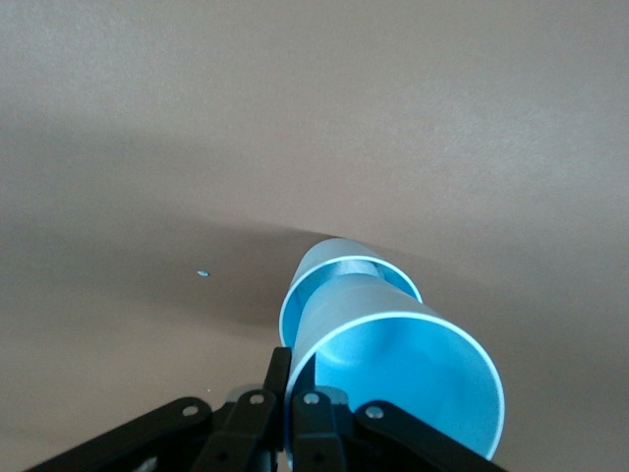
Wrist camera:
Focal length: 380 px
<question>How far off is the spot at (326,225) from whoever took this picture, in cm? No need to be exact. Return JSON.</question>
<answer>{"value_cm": 27}</answer>
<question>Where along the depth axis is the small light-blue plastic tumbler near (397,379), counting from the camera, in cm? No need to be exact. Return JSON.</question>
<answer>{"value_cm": 19}</answer>
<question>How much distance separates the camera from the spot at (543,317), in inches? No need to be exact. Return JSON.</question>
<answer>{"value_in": 12}</answer>
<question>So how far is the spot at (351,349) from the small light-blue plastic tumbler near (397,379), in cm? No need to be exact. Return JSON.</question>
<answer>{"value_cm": 3}</answer>
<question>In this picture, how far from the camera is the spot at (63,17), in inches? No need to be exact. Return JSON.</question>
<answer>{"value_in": 9}</answer>
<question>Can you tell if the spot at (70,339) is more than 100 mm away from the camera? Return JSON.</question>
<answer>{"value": true}</answer>
